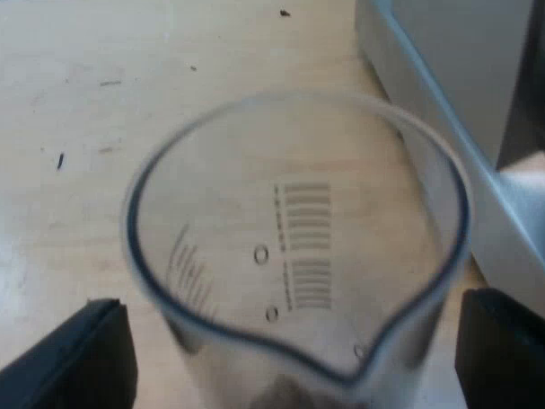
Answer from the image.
How much extra depth does the wooden table at (73, 120) have over the espresso machine at (468, 84)?
A. 4 cm
B. 11 cm
C. 7 cm
D. 18 cm
=> B. 11 cm
At what distance from the camera does the surface at (442, 67) appear?
A. 10 cm
B. 21 cm
=> B. 21 cm
Guess how far the surface at (528, 66) is from the lens.
A. 8 cm
B. 15 cm
=> B. 15 cm
So how far away from us is the surface at (64, 150) in this picture?
A. 28 cm
B. 42 cm
C. 62 cm
=> A. 28 cm
Guess how far the surface at (304, 335) is from the lens.
A. 31 cm
B. 19 cm
=> B. 19 cm
